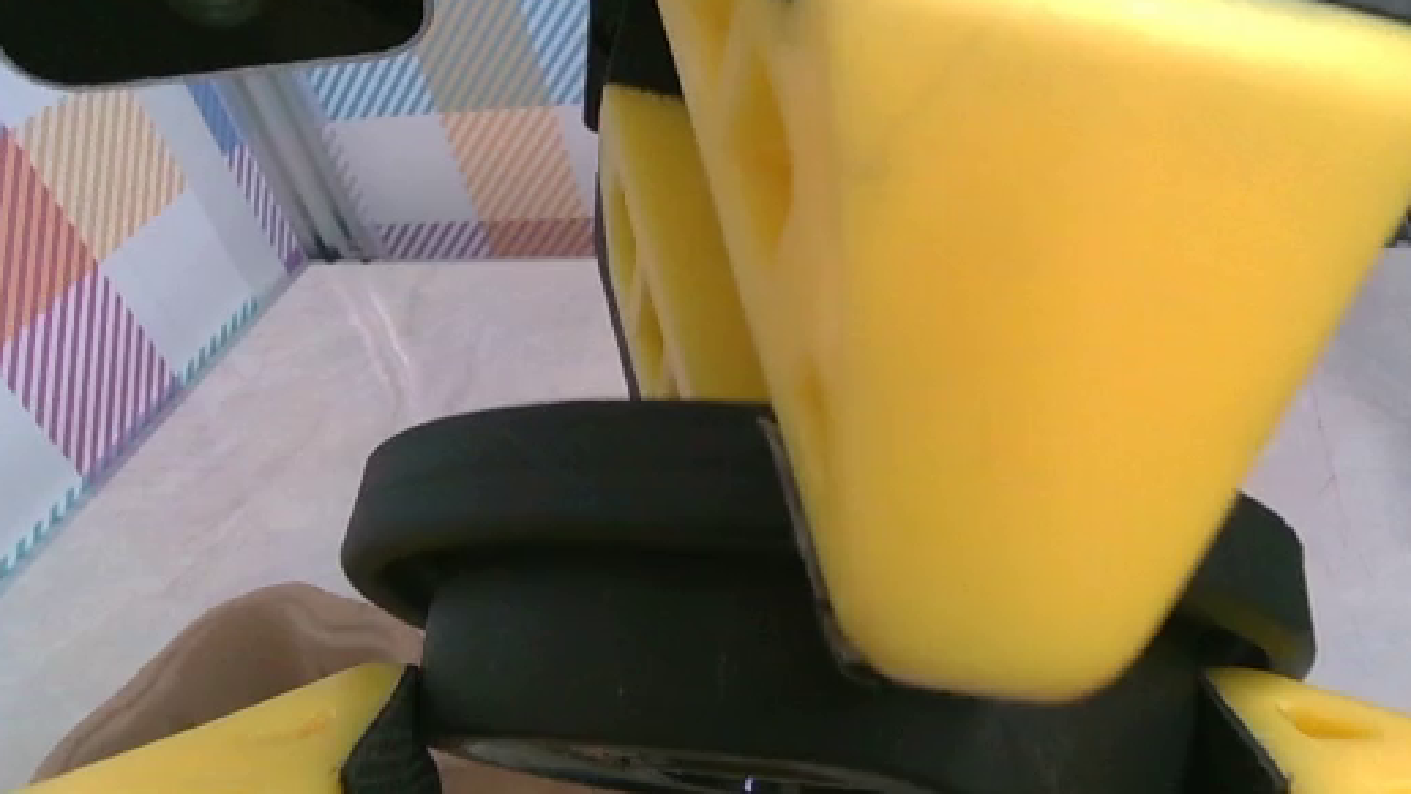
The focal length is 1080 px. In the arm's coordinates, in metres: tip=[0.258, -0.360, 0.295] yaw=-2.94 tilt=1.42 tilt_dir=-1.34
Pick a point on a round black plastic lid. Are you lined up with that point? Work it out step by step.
Round black plastic lid: pixel (626, 571)
Spot straight below the gripper: (809, 733)
Error right in the picture ≈ -0.007 m
Error up in the picture ≈ -0.007 m, after correcting for the viewing angle (in raw pixels, the point is above the landing spot)
Picture right, in the arm's axes = (cos(yaw), sin(yaw)) = (cos(-2.94), sin(-2.94)) = (-0.980, -0.200)
Picture up, in the arm's axes = (-sin(yaw), cos(yaw)) = (0.200, -0.980)
Move = error right × picture right + error up × picture up = -0.007 × (-0.980, -0.200) + (-0.007) × (0.200, -0.980) = (0.005, 0.008) m
Target = tip + move = (0.258, -0.360) + (0.005, 0.008) = (0.263, -0.352) m
Distance to move = √(0.005² + 0.008²) = 0.009 m
Lined up (within 0.02 m)? 0.009 < 0.02, so yes
